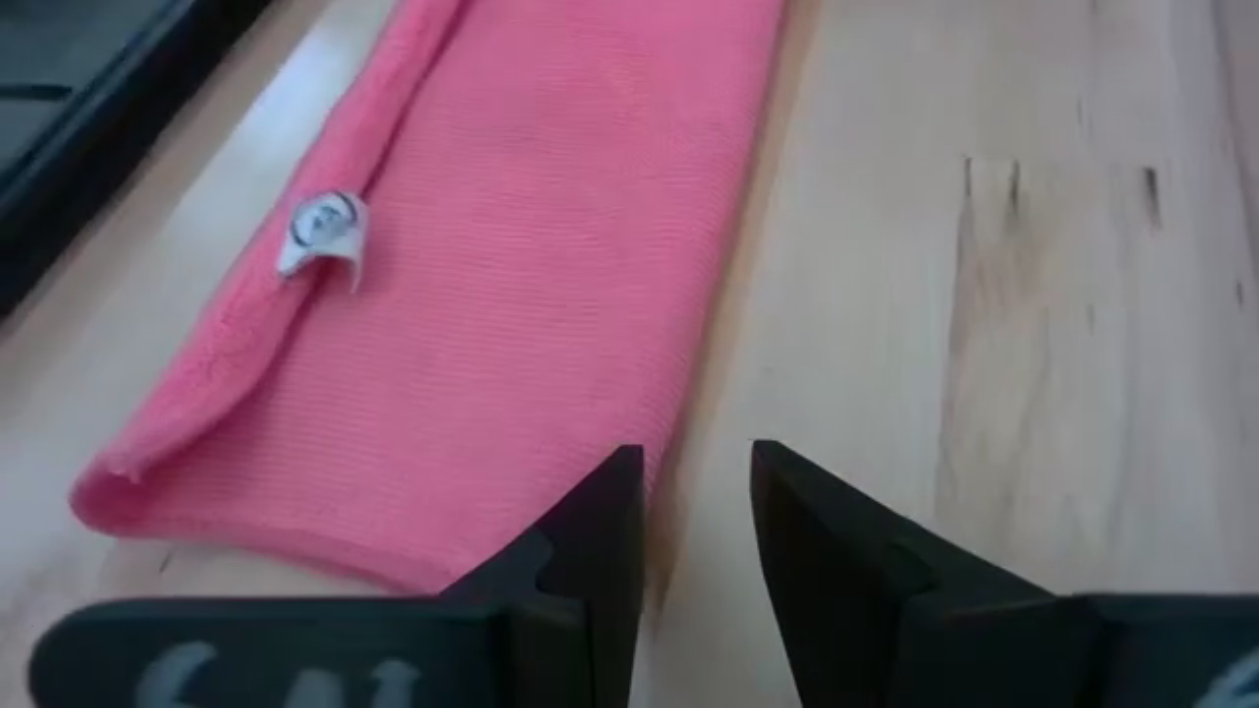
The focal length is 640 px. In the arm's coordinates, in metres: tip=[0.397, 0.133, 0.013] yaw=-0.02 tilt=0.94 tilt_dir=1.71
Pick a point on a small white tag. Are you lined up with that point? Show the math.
Small white tag: at (329, 217)
Spot straight below the gripper: (707, 508)
Offset right in the image ≈ -0.086 m
Offset up in the image ≈ 0.072 m
Image right, in the arm's axes = (cos(yaw), sin(yaw)) = (cos(-0.02), sin(-0.02)) = (1.000, -0.020)
Image up, in the arm's axes = (-sin(yaw), cos(yaw)) = (0.020, 1.000)
Move = offset right * image right + offset up * image up = -0.086 * (1.000, -0.020) + 0.072 * (0.020, 1.000) = (-0.085, 0.074) m
Target = tip + move = (0.397, 0.133) + (-0.085, 0.074) = (0.312, 0.207) m
Distance to move = sqrt((-0.085)^2 + 0.074^2) = 0.113 m
Lined up (within 0.02 m)? 0.113 >= 0.02, so no
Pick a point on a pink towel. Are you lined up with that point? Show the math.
Pink towel: at (368, 423)
Spot straight below the gripper: (707, 508)
Offset right in the image ≈ -0.077 m
Offset up in the image ≈ 0.024 m
Image right, in the arm's axes = (cos(yaw), sin(yaw)) = (cos(-0.02), sin(-0.02)) = (1.000, -0.020)
Image up, in the arm's axes = (-sin(yaw), cos(yaw)) = (0.020, 1.000)
Move = offset right * image right + offset up * image up = -0.077 * (1.000, -0.020) + 0.024 * (0.020, 1.000) = (-0.077, 0.026) m
Target = tip + move = (0.397, 0.133) + (-0.077, 0.026) = (0.320, 0.159) m
Distance to move = sqrt((-0.077)^2 + 0.026^2) = 0.081 m
Lined up (within 0.02 m)? 0.081 >= 0.02, so no
